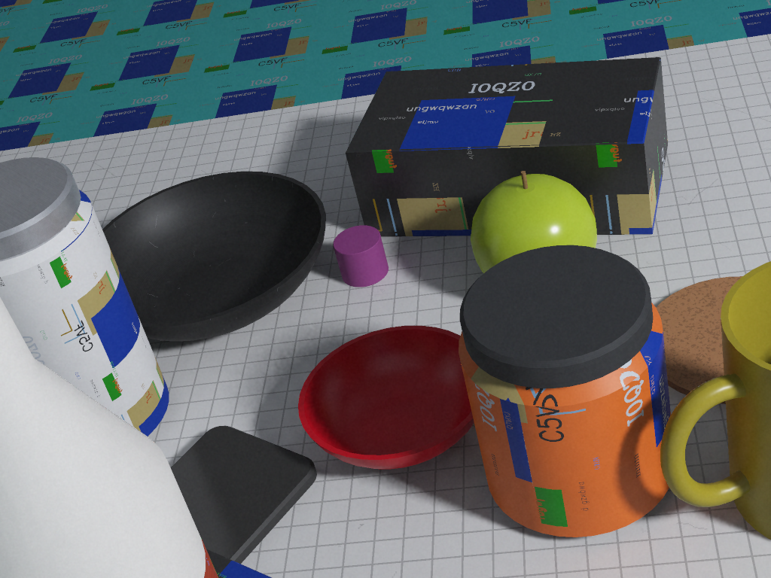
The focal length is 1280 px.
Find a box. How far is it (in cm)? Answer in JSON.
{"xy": [507, 131], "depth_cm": 73.5}
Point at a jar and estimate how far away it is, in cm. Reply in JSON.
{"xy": [567, 388], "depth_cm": 51.8}
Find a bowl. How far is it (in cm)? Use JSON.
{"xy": [388, 398], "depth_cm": 66.5}
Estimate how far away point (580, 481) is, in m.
0.544
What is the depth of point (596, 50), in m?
2.425
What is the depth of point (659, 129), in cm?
76.1
